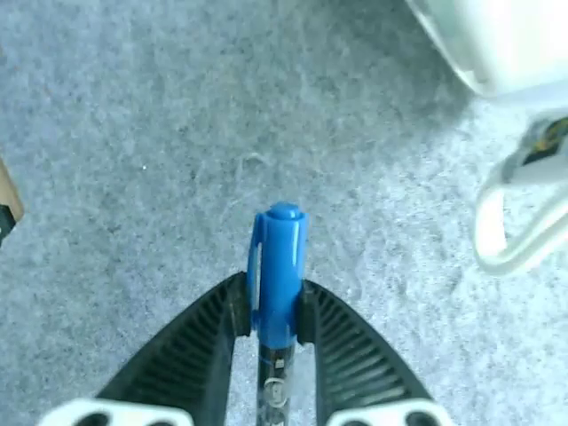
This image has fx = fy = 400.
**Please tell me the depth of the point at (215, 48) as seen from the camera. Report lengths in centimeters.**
20.0

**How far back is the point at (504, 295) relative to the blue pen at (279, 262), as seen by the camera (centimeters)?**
11.7

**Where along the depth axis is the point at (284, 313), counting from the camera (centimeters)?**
11.9

